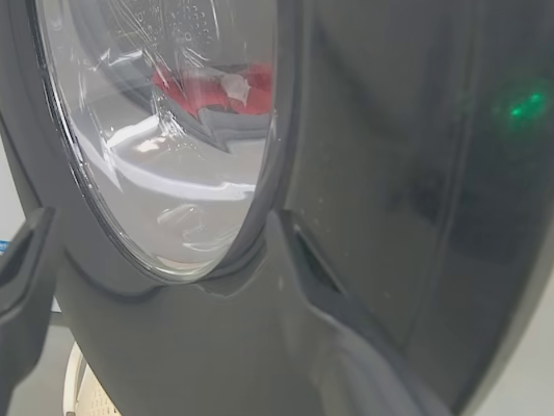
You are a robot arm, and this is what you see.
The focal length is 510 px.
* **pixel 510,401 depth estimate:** 71 cm
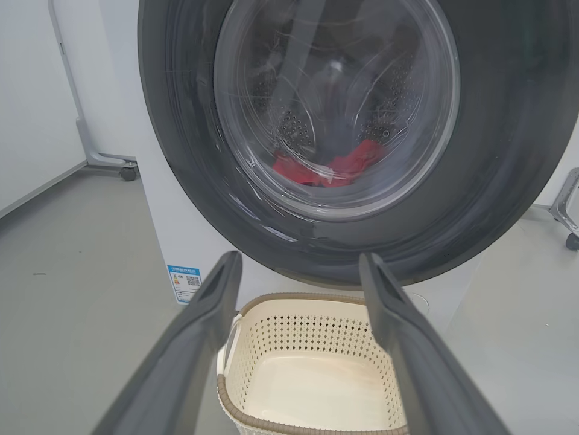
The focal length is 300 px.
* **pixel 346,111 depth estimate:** 47 cm
